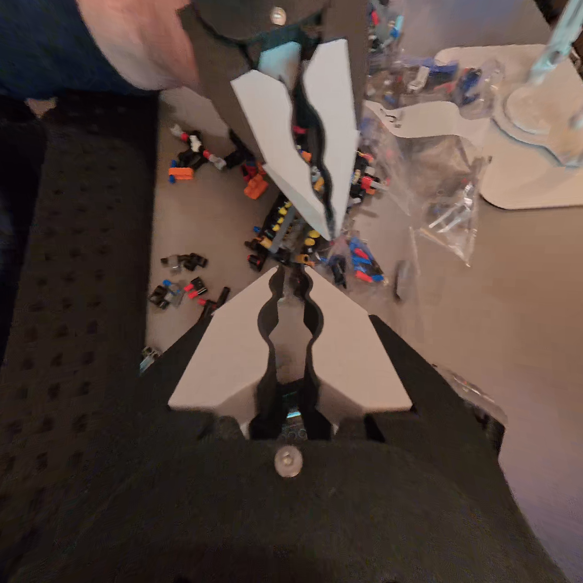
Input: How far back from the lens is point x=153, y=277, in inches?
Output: About 8.7in.
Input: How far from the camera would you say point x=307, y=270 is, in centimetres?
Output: About 12.5cm.
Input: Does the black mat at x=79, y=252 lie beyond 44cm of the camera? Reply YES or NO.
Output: NO.
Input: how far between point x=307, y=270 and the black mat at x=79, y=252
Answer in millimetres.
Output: About 201mm.
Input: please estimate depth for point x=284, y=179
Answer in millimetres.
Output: About 147mm.
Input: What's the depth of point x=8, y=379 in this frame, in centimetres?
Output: About 17.6cm.
